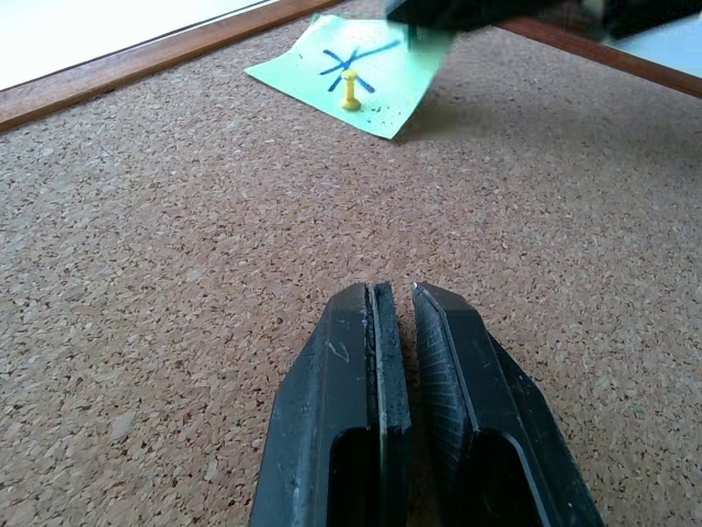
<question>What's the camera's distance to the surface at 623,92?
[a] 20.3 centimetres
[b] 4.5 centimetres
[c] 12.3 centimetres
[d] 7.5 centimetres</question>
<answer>a</answer>
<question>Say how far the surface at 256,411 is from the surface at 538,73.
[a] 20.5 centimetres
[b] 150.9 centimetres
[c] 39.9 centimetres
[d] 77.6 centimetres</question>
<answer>a</answer>
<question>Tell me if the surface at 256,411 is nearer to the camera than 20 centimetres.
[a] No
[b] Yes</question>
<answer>b</answer>
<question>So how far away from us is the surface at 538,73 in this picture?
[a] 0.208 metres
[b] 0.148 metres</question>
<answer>a</answer>
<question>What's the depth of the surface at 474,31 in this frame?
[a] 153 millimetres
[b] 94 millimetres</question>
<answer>a</answer>
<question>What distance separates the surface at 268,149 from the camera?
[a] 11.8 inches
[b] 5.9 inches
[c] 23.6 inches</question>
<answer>b</answer>
